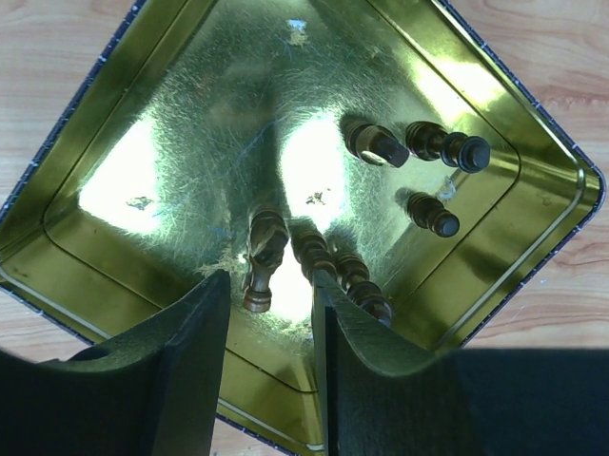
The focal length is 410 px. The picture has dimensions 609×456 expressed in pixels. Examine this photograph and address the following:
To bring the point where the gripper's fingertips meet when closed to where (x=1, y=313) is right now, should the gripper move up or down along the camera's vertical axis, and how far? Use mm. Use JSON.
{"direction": "down", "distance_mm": 24}

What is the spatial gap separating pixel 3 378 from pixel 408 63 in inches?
7.29

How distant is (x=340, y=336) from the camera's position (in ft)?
0.282

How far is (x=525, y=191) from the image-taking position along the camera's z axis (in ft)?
0.642

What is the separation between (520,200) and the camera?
19.5 centimetres

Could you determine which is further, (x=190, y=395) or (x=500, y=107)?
(x=500, y=107)

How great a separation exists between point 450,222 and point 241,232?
0.094 metres

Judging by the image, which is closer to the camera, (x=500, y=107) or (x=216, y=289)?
(x=216, y=289)

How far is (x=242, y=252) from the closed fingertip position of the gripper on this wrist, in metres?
0.053

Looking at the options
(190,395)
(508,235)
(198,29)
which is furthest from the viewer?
(508,235)

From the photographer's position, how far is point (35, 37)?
6.29 inches

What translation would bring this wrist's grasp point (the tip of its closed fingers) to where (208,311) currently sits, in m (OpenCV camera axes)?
(-0.012, 0.003, -0.045)

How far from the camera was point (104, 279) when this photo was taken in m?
0.188

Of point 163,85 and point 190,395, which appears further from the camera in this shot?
point 163,85

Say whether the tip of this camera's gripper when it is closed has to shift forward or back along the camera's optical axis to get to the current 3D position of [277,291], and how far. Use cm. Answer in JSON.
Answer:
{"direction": "forward", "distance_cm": 6.0}

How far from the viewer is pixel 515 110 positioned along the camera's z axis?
161mm

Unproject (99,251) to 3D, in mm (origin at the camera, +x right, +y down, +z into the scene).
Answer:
(-96, 11, 187)

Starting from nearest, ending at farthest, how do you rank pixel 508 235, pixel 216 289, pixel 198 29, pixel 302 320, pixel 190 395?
1. pixel 190 395
2. pixel 216 289
3. pixel 198 29
4. pixel 508 235
5. pixel 302 320

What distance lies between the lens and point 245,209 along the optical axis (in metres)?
0.192

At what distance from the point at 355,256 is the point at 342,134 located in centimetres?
6.0

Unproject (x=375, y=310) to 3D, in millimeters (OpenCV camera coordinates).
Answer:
(28, 32, 163)

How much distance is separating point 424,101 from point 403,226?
0.198ft

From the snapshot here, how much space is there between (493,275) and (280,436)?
0.116 metres

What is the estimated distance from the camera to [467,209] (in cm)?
20.9

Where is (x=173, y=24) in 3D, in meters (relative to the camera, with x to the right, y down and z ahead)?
(-0.052, -0.081, 0.160)

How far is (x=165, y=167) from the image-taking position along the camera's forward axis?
18.0 cm

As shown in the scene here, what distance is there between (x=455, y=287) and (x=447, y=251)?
25 mm
